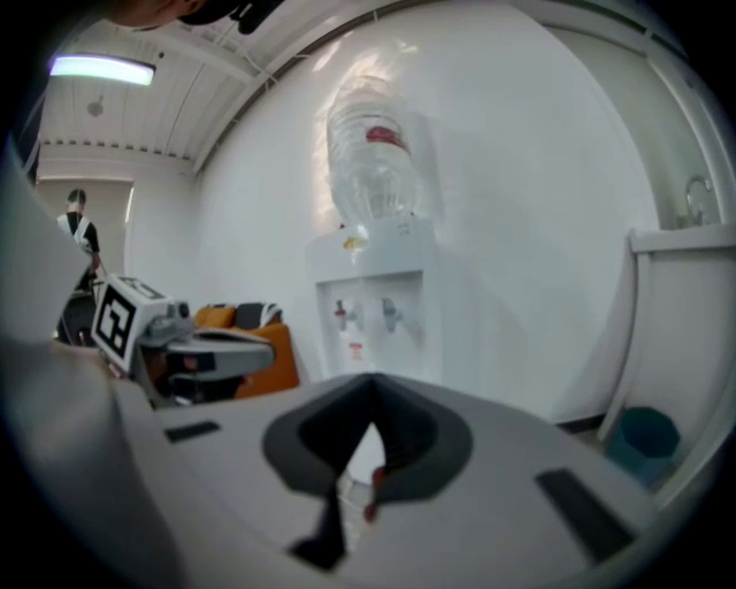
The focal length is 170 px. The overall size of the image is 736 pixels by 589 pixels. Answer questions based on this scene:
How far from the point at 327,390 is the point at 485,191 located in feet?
2.116

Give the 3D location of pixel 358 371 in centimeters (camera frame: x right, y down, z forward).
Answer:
(-3.3, 20.3, 40.7)

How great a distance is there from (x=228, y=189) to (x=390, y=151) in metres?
1.798

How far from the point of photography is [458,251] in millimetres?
513

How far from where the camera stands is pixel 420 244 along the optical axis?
295mm

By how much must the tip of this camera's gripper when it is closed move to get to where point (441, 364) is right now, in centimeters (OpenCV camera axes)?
(14.3, 9.2, 20.3)

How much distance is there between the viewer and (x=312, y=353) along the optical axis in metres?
0.863

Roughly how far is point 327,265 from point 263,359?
0.252 meters

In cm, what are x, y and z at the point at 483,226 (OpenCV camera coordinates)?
(35.0, -19.9, 46.8)

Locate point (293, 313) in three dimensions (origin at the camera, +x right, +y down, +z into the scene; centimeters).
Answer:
(-42.5, 13.0, 89.4)

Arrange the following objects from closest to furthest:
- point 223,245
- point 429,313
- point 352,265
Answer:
point 429,313 < point 352,265 < point 223,245

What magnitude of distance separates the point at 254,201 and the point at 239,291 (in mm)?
705

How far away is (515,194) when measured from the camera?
40.5cm

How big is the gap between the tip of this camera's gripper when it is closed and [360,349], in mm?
307

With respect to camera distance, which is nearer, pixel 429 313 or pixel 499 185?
pixel 429 313

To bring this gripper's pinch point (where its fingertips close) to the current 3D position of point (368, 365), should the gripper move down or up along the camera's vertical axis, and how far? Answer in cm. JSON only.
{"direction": "down", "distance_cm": 12.9}

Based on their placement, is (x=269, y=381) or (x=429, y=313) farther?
(x=269, y=381)

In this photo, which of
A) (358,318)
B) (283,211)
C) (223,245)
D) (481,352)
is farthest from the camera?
(223,245)

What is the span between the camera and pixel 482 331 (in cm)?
50.3

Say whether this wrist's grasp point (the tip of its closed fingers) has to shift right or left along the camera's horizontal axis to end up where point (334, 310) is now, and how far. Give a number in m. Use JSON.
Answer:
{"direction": "left", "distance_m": 0.083}

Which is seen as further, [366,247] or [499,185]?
[499,185]

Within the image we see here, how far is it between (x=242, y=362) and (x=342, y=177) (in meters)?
0.444

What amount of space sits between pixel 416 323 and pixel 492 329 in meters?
0.338

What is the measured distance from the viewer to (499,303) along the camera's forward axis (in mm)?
472

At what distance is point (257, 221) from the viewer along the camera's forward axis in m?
1.001

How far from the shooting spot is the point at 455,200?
0.495m

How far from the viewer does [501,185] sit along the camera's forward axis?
42.0 cm
